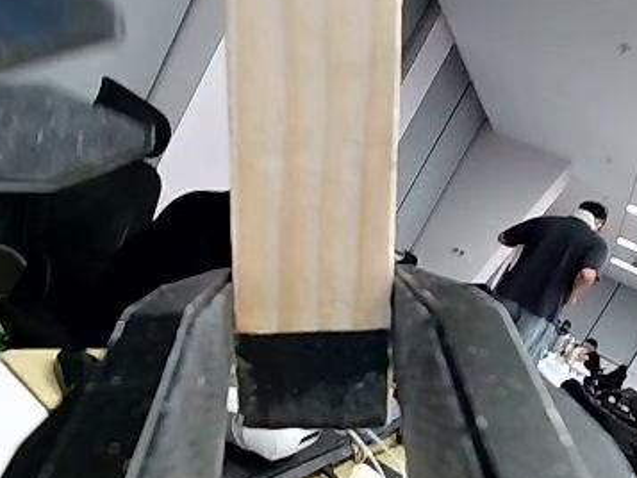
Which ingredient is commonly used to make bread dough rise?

Yeast

depth of the wooden bar at pixel (x=309, y=54)

3.5 inches

distance from camera to point (x=425, y=289)?

3.4 inches

point (x=343, y=2) further than 7.4 inches from cam
Write 1 for yes and 0 for no.

0

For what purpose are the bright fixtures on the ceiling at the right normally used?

They are normally used to illuminate the room.

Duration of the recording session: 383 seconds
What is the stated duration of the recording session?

The stated duration of the recording session is 383 seconds.

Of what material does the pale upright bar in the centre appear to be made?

It appears to be made of wood.

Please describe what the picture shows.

The picture shows a pale wooden bar with a black end held between dark gripper jaws, with a person in dark clothing standing in an indoor room in the background.

distance camera point (x=284, y=300)

3.8 inches

